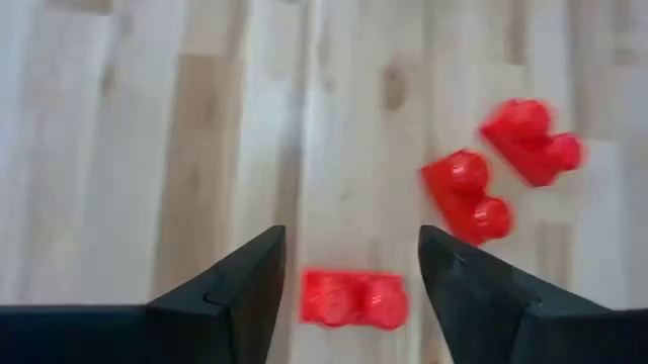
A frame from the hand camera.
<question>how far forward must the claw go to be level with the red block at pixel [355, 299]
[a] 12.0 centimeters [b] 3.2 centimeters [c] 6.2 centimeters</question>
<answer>c</answer>
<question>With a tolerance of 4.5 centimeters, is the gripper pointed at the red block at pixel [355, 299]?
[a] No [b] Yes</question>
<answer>a</answer>
